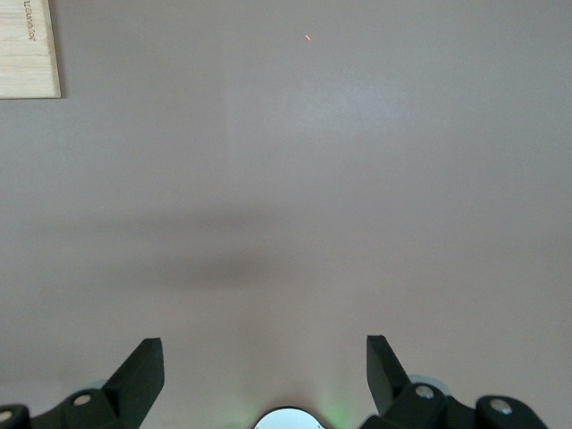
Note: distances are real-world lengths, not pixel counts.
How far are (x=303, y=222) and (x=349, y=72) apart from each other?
26.3cm

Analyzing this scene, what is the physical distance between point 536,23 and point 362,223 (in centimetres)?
43.1

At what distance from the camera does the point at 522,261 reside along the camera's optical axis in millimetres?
637

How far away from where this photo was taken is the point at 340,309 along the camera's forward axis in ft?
2.14

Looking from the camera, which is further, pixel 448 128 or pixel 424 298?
pixel 424 298

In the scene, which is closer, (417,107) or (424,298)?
(417,107)

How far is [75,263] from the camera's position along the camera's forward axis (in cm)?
62.7

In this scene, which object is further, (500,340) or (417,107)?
(500,340)

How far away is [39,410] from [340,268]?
660 mm

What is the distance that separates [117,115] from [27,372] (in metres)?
0.53

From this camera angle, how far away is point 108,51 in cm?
55.9

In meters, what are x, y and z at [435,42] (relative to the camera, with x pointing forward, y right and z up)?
(0.564, 0.243, 0.286)

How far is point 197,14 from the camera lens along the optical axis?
0.55 m

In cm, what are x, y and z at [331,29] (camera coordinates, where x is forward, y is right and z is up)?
(55.8, 7.0, 30.4)

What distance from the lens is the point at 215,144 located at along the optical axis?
23.25 inches

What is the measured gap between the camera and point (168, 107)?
0.58m

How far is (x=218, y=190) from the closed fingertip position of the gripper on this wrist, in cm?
46.8

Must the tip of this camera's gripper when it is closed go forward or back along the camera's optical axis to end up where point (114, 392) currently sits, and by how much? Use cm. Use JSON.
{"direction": "back", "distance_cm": 5.0}

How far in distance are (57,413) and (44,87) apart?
622mm

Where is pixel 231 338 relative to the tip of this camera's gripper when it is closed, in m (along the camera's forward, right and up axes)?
(0.496, -0.097, -0.174)

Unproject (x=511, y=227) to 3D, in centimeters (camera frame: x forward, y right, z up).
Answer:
(62.5, 40.7, -2.1)

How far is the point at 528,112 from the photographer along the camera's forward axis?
586 millimetres

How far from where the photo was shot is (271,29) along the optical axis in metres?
0.56

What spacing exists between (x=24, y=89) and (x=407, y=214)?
676 millimetres

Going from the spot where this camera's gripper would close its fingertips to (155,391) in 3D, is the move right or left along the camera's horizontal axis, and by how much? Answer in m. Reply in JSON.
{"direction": "left", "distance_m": 0.043}
